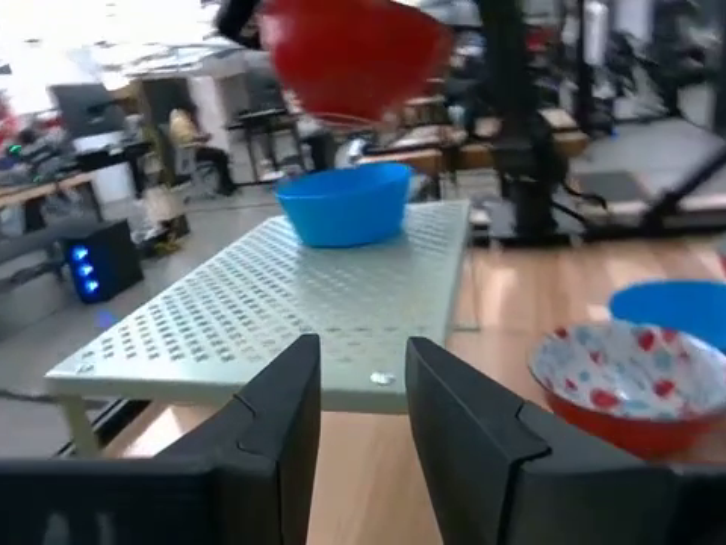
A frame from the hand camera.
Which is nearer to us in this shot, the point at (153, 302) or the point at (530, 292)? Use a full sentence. Between the point at (153, 302) and the point at (530, 292), the one more in the foreground is the point at (153, 302).
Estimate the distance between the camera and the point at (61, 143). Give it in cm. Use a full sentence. In camera coordinates, the point at (61, 143) has a depth of 343.3 centimeters.
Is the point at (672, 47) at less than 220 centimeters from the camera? Yep.
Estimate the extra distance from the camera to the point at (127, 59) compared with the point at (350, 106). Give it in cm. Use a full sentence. How much farther the point at (127, 59) is than the point at (350, 106) from the camera: 412.4 centimeters.
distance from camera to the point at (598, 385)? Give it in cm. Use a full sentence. The point at (598, 385) has a depth from the camera of 38.6 centimeters.
